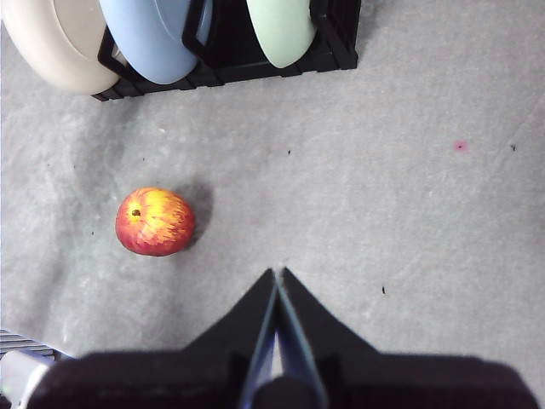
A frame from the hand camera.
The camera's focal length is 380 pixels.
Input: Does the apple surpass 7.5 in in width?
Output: No
